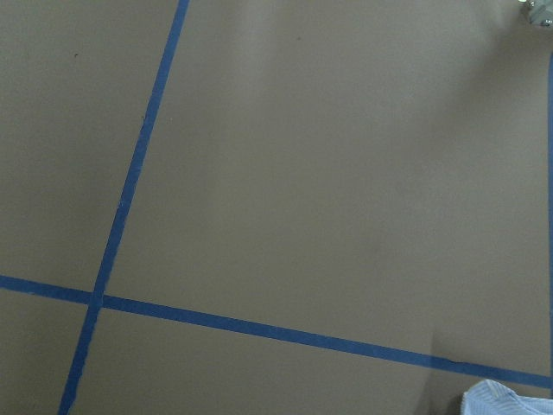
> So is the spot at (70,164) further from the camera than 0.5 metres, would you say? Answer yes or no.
No
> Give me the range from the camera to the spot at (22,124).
0.347 metres
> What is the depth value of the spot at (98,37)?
0.376 metres
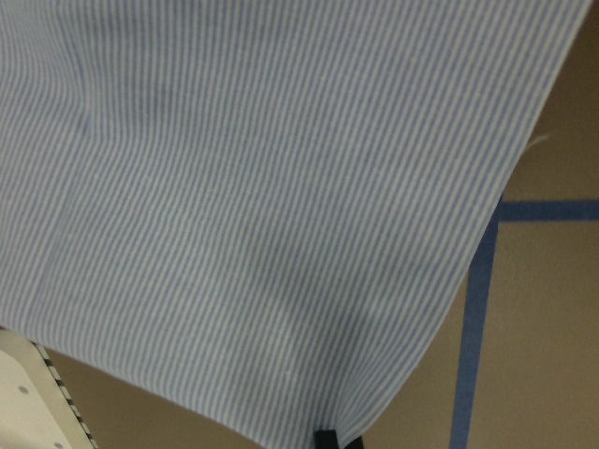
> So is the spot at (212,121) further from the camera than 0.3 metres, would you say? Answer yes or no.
No
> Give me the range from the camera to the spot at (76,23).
0.136 metres
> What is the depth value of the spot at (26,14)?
0.141 metres
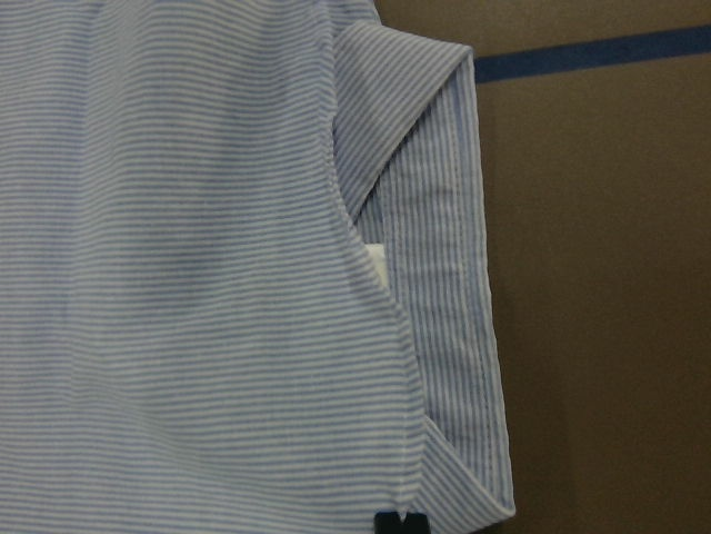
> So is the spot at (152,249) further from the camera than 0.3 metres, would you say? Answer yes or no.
No
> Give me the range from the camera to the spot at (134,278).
0.186 metres
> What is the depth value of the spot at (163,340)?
0.186 metres
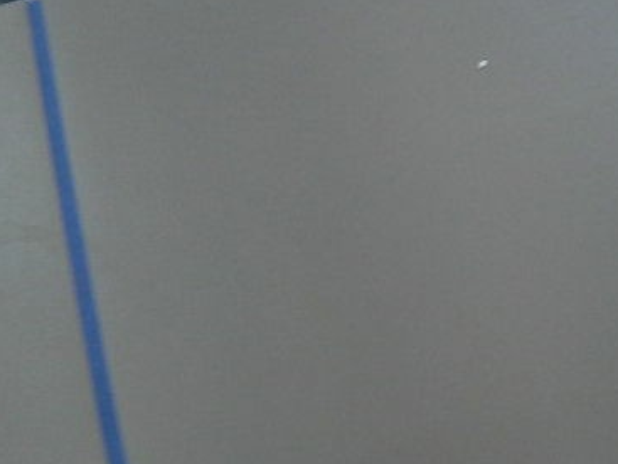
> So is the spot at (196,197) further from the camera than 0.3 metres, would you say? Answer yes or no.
Yes
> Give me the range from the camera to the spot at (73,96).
0.473 metres
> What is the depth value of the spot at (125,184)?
0.451 metres
